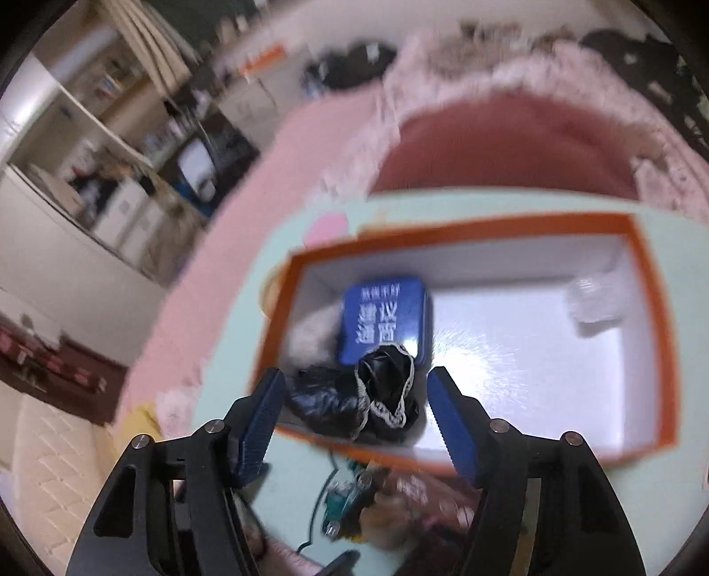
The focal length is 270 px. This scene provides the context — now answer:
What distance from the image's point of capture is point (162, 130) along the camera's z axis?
1220 millimetres

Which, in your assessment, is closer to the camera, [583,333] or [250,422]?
[250,422]

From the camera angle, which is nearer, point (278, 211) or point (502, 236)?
point (502, 236)

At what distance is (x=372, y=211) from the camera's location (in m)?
0.287

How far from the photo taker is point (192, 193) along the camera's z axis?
4.866 feet

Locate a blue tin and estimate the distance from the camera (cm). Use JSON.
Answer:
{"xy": [382, 318], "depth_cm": 19.0}

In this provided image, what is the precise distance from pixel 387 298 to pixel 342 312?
0.036 m

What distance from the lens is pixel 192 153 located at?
1.346m

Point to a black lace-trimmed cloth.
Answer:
(380,393)

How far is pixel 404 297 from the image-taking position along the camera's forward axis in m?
0.191

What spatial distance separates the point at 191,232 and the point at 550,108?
1.945 meters

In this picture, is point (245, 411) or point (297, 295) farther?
point (297, 295)

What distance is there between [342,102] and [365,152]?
575mm

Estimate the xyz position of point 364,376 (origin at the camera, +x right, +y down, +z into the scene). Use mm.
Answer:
(6, 44, 159)

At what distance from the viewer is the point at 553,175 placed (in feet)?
0.604

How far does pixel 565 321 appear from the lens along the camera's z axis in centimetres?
14.6

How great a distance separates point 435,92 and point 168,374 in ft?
3.416

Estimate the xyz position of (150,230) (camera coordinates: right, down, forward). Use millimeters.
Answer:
(-1303, -457, 1347)

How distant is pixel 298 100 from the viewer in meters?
1.028
